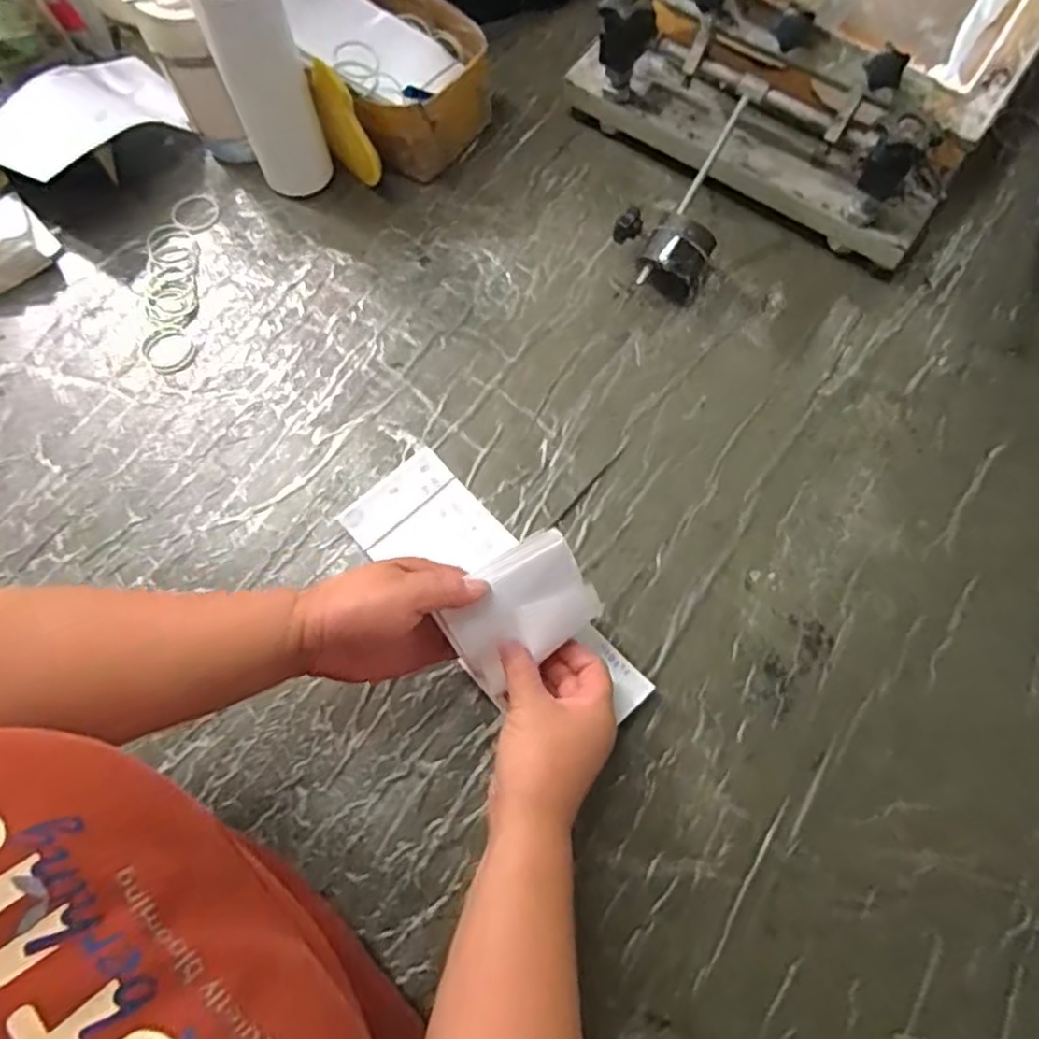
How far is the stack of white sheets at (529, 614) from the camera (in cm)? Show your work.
Edges: (458, 658), (579, 567)
Physical size ≈ 10.0 cm
Size in pixels = sqrt((579 - 458)^2 + (658 - 567)^2) = 151 px
Focal length ≈ 710 px
Depth = focal length * physical size / size in pixels = 710 * 10.0 / 151 = 47.0 cm
